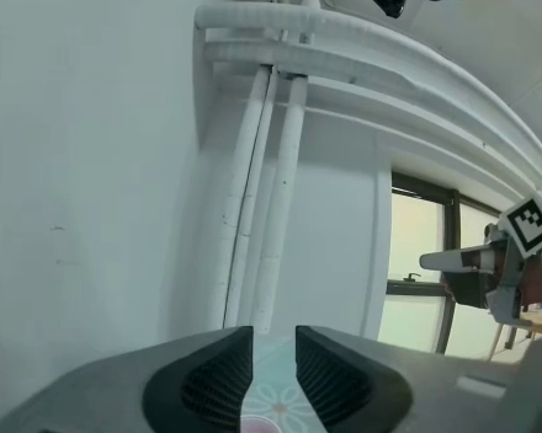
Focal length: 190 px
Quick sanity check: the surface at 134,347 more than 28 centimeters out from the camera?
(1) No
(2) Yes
2
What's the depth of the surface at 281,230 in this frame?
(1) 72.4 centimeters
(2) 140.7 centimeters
1
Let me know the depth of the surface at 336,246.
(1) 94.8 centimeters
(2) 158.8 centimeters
1
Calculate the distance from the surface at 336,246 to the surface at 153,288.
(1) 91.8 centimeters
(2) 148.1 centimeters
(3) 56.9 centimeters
1
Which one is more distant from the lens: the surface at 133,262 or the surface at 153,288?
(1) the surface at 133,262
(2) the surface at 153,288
2
